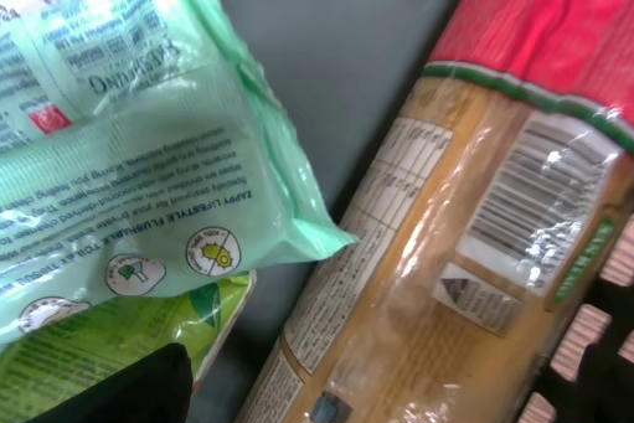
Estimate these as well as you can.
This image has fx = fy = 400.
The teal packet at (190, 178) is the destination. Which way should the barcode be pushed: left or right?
left

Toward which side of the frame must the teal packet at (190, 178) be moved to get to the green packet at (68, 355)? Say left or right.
left

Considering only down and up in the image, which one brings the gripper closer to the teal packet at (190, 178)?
up

